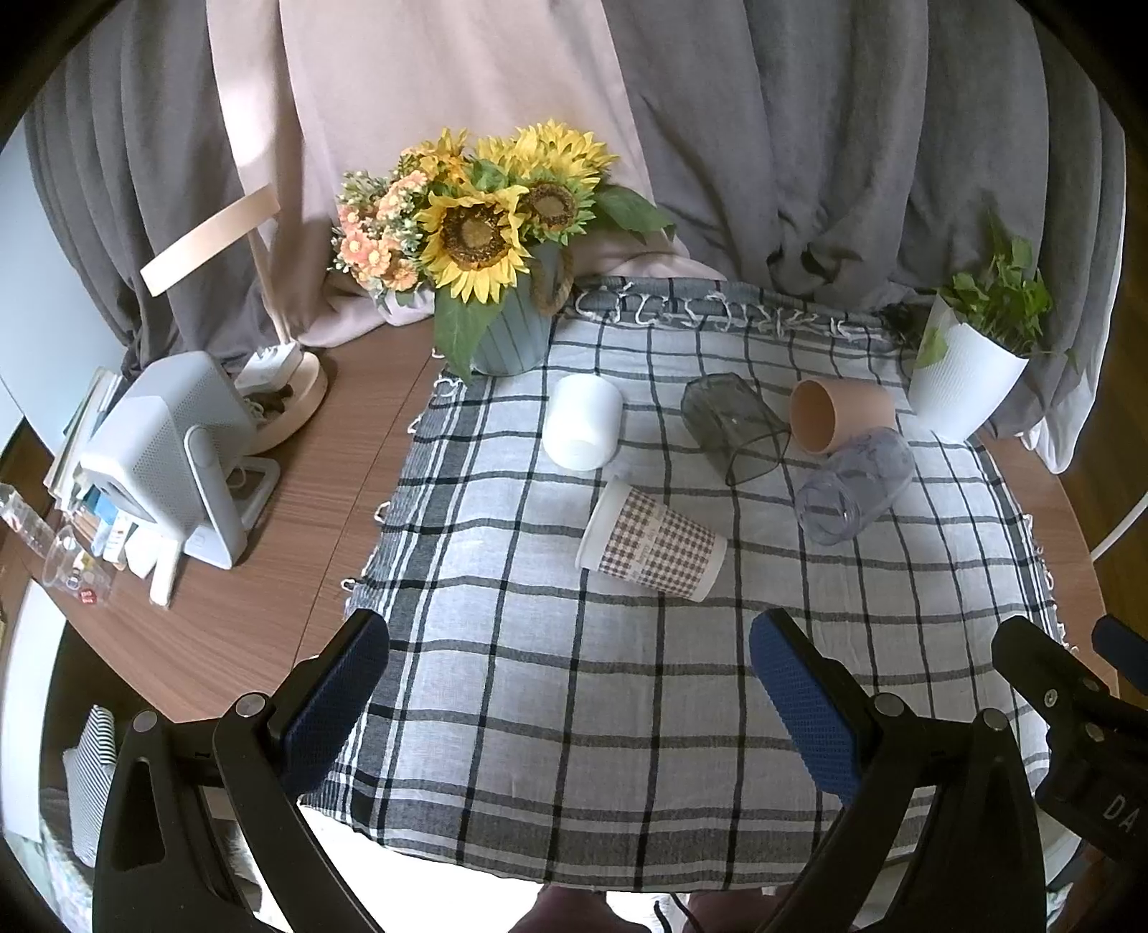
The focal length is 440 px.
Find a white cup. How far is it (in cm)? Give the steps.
Location: (583, 410)
Endpoints: (574, 470), (590, 375)
Apparent size = sqrt((590 - 574)^2 + (470 - 375)^2) = 96 px
Real size ≈ 8.4 cm
Depth = focal length * real size / apparent size = 440 * 8.4 / 96 = 38.5 cm
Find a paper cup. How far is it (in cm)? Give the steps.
Location: (636, 539)
Endpoints: (590, 520), (718, 572)
Apparent size = sqrt((718 - 590)^2 + (572 - 520)^2) = 138 px
Real size ≈ 9.3 cm
Depth = focal length * real size / apparent size = 440 * 9.3 / 138 = 29.7 cm
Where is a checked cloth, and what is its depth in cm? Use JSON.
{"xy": [560, 723], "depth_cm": 26.7}
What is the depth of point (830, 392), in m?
0.344
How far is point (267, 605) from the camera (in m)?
0.332
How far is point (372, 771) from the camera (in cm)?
24.4
